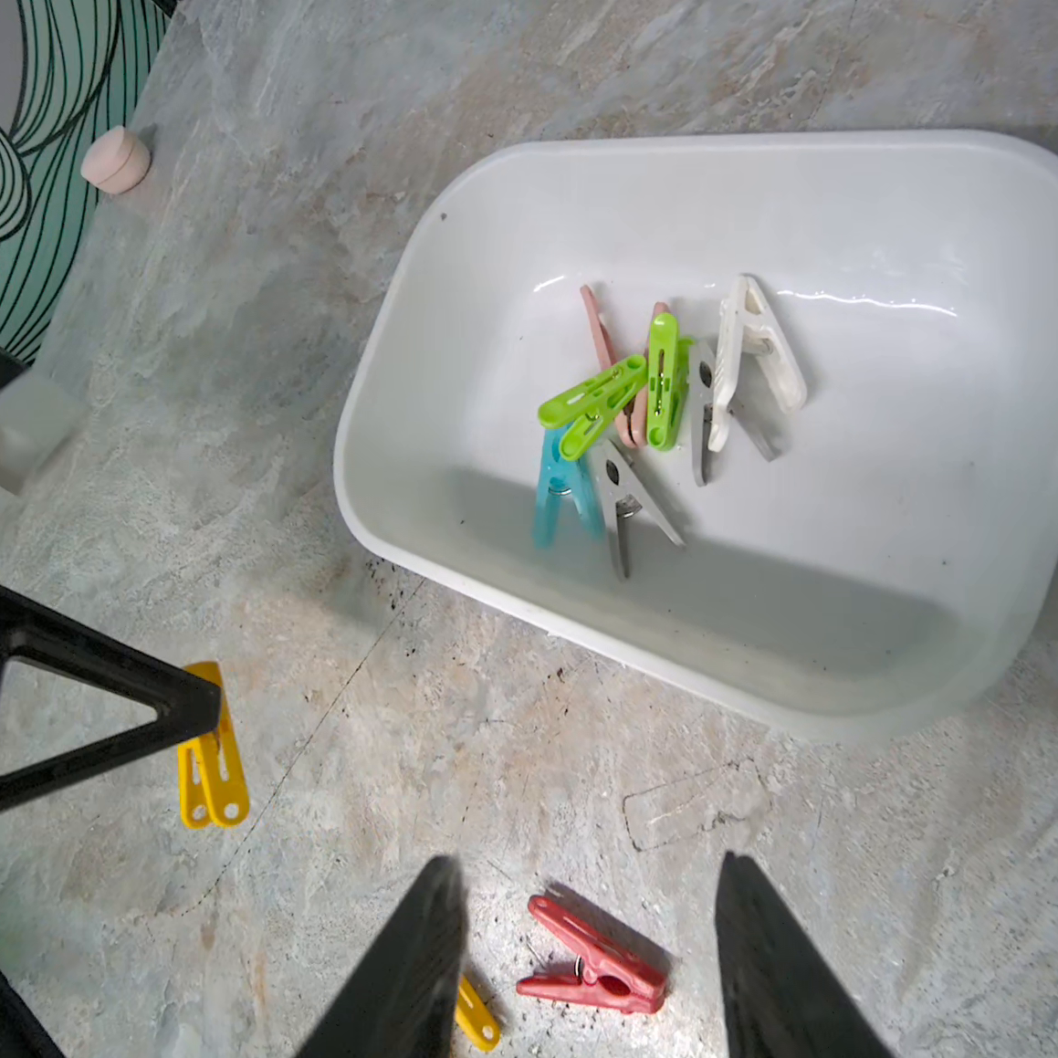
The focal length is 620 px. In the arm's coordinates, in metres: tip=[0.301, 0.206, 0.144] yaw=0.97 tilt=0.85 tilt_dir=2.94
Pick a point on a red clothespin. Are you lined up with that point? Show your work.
Red clothespin: pixel (617, 983)
Where the gripper would land if lowered straight down: (740, 811)
Offset right in the image ≈ -0.046 m
Offset up in the image ≈ -0.055 m
Image right, in the arm's axes = (cos(yaw), sin(yaw)) = (cos(0.97), sin(0.97)) = (0.565, 0.825)
Image up, in the arm's axes = (-sin(yaw), cos(yaw)) = (-0.825, 0.565)
Move = offset right * image right + offset up * image up = -0.046 * (0.565, 0.825) + (-0.055) * (-0.825, 0.565) = (0.019, -0.069) m
New position = tip + move = (0.301, 0.206) + (0.019, -0.069) = (0.320, 0.137) m
Distance to move = sqrt(0.019^2 + (-0.069)^2) = 0.072 m
Lined up (within 0.02 m)? 0.072 >= 0.02, so no
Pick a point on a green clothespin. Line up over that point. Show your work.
Green clothespin: pixel (665, 351)
Where the gripper would land if lowered straight down: (740, 811)
Offset right in the image ≈ -0.013 m
Offset up in the image ≈ 0.161 m
Image right, in the arm's axes = (cos(yaw), sin(yaw)) = (cos(0.97), sin(0.97)) = (0.565, 0.825)
Image up, in the arm's axes = (-sin(yaw), cos(yaw)) = (-0.825, 0.565)
Move = offset right * image right + offset up * image up = -0.013 * (0.565, 0.825) + 0.161 * (-0.825, 0.565) = (-0.140, 0.080) m
New position = tip + move = (0.301, 0.206) + (-0.140, 0.080) = (0.161, 0.286) m
Distance to move = sqrt((-0.140)^2 + 0.080^2) = 0.161 m
Lined up to begin with (within 0.02 m)? 0.161 >= 0.02, so no
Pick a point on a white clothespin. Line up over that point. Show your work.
White clothespin: pixel (751, 332)
Where the gripper would land if lowered straight down: (740, 811)
Offset right in the image ≈ 0.019 m
Offset up in the image ≈ 0.169 m
Image right, in the arm's axes = (cos(yaw), sin(yaw)) = (cos(0.97), sin(0.97)) = (0.565, 0.825)
Image up, in the arm's axes = (-sin(yaw), cos(yaw)) = (-0.825, 0.565)
Move = offset right * image right + offset up * image up = 0.019 * (0.565, 0.825) + 0.169 * (-0.825, 0.565) = (-0.129, 0.111) m
New position = tip + move = (0.301, 0.206) + (-0.129, 0.111) = (0.172, 0.317) m
Distance to move = sqrt((-0.129)^2 + 0.111^2) = 0.170 m
Lined up to begin with (within 0.02 m)? 0.170 >= 0.02, so no
